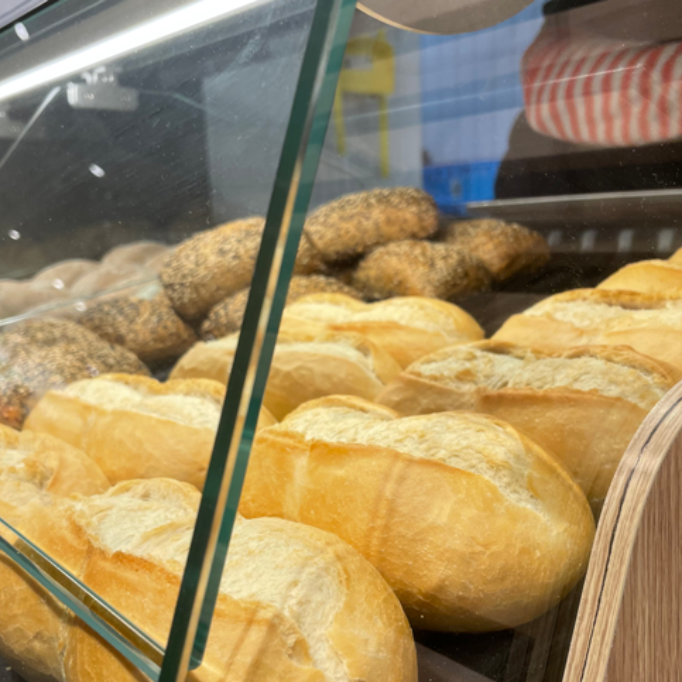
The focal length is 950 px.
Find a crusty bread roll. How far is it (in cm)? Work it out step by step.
Position in the image: (429, 507)
Opposite edges: (254, 439), (585, 566)
Size in the image = √((585 − 254)² + (566 − 439)²) = 355 px
Physical size ≈ 13.0 cm
Depth = focal length × physical size / size in the image = 950 × 13.0 / 355 = 34.8 cm
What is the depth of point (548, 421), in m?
0.381
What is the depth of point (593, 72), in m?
0.447
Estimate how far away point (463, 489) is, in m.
0.341
